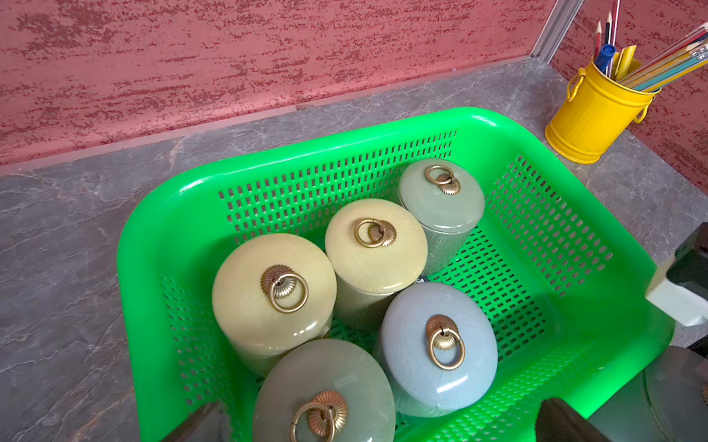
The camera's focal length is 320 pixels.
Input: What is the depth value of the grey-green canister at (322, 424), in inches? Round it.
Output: 7
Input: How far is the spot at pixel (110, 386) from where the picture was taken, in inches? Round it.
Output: 10
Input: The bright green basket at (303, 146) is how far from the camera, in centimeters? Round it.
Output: 29
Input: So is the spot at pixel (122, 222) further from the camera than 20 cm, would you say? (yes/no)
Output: yes
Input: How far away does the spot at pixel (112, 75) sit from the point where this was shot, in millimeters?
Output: 378
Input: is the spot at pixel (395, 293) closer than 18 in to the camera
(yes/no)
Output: yes
